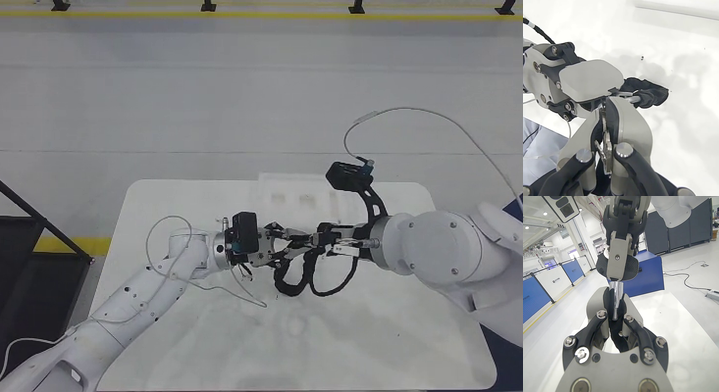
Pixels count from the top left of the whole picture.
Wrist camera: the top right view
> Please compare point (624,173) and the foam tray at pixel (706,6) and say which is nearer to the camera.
point (624,173)
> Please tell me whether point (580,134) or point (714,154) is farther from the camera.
point (714,154)
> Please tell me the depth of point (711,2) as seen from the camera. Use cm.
32.7
